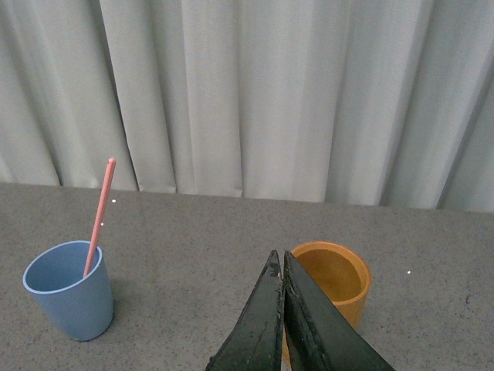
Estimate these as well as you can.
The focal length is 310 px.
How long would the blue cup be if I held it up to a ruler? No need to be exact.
Around 12 cm
